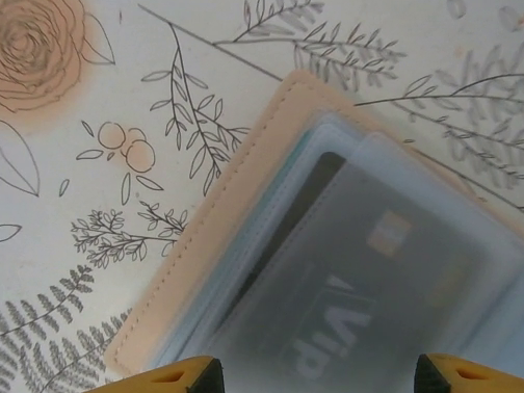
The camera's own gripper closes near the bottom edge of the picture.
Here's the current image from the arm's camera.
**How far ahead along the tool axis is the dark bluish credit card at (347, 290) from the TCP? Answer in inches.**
1.1

